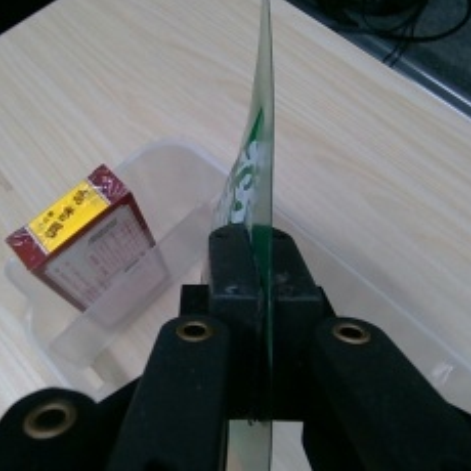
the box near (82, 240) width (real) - 2.3in
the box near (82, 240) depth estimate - 8.3in
